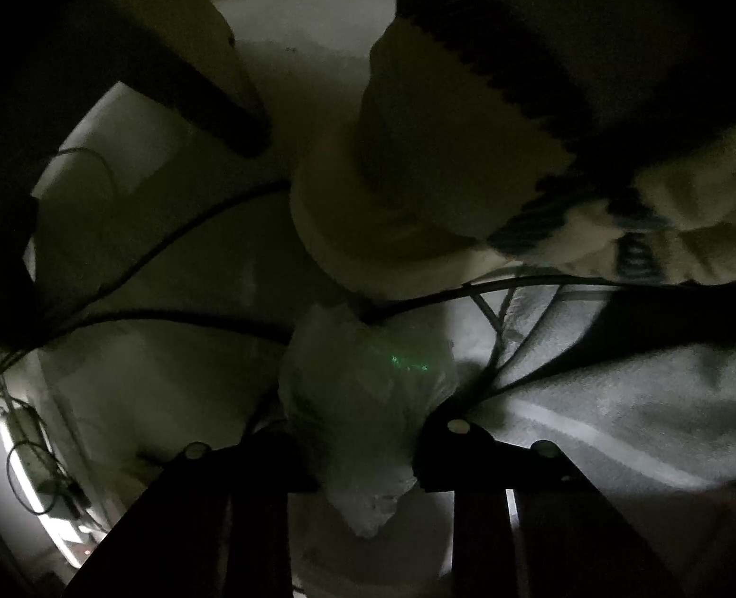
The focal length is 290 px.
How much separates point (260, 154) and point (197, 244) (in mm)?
55

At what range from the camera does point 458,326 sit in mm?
127

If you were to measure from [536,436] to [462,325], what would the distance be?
72 millimetres

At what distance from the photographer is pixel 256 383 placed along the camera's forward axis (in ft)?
0.418

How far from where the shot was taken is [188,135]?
129 mm

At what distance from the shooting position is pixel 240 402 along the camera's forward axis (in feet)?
0.419

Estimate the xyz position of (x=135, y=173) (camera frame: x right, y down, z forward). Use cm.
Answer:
(-15.2, -8.2, 13.2)

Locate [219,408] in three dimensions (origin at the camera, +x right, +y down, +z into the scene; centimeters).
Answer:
(-7.6, 5.6, 12.8)

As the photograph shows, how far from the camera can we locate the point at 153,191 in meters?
0.131

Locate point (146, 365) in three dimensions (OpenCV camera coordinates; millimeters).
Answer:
(-129, 38, 131)

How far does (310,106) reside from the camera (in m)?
0.126

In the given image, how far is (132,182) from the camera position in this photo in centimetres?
13.2

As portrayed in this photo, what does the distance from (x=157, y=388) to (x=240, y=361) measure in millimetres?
64

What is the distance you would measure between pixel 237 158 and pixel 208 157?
2.0cm

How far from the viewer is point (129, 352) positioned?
0.132m

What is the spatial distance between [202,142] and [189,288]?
3.31 inches

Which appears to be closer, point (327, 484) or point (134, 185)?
point (327, 484)

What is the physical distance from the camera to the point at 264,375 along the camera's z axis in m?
0.127

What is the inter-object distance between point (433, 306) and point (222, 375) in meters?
0.106

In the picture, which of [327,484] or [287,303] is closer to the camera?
[327,484]

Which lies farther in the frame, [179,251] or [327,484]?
[179,251]
